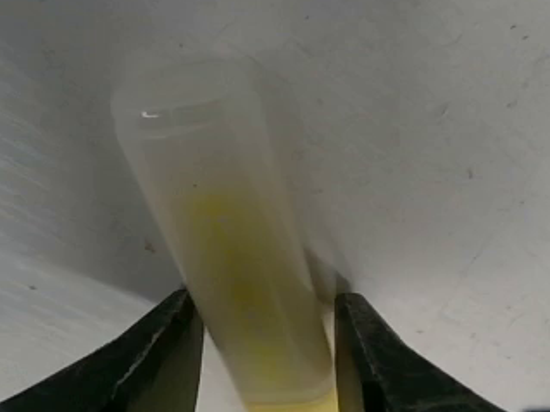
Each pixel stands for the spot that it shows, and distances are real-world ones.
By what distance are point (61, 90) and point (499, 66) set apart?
0.237 feet

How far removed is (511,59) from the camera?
111 millimetres

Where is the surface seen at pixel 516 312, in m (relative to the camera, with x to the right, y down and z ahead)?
(0.057, 0.025, 0.156)

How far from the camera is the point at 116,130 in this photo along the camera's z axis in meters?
0.118

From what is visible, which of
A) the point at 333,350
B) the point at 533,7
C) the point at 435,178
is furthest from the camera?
the point at 333,350

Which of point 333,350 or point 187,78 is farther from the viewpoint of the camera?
point 333,350

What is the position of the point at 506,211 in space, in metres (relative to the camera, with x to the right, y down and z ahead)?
(0.046, 0.001, 0.134)

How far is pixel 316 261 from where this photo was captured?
0.142 metres

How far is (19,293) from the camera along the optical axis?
147 millimetres

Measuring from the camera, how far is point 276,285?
0.444ft

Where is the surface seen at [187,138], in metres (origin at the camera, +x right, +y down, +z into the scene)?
(-0.015, -0.011, 0.117)

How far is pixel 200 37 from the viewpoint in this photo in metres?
0.107

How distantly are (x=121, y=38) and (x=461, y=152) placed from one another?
6.3 centimetres

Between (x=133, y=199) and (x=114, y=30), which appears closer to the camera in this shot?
(x=114, y=30)

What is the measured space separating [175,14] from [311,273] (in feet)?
0.209

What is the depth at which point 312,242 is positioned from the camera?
0.454ft

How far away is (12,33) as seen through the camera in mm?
106

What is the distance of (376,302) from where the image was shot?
0.499 ft

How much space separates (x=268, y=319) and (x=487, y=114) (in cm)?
5.9

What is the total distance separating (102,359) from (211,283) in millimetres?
38

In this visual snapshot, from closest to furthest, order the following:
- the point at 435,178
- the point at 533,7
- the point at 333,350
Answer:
1. the point at 533,7
2. the point at 435,178
3. the point at 333,350

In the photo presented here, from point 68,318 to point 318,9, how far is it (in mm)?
91

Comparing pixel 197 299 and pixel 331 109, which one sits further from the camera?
pixel 197 299
